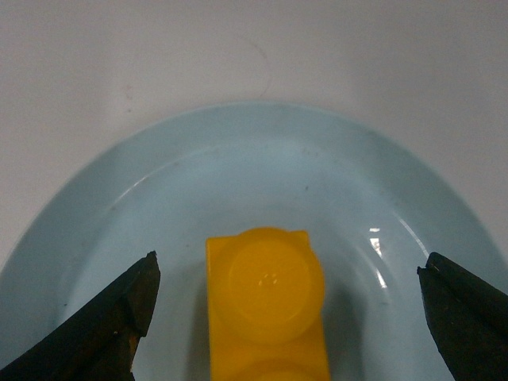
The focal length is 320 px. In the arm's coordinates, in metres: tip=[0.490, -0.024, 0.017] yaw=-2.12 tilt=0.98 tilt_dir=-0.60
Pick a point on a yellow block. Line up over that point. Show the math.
Yellow block: at (266, 305)
Going straight down, the gripper lands at: (289, 271)
Gap right in the picture ≈ -0.010 m
Gap up in the picture ≈ -0.013 m
Picture right, in the arm's axes = (cos(yaw), sin(yaw)) = (cos(-2.12), sin(-2.12)) = (-0.522, -0.853)
Picture up, in the arm's axes = (-sin(yaw), cos(yaw)) = (0.853, -0.522)
Move = gap right · picture right + gap up · picture up = -0.010 · (-0.522, -0.853) + (-0.013) · (0.853, -0.522) = (-0.006, 0.015) m
New position = tip + move = (0.490, -0.024) + (-0.006, 0.015) = (0.484, -0.009) m
Length of the move = √((-0.006)² + 0.015²) = 0.016 m
Already lined up (within 0.02 m)? 0.016 < 0.02, so yes
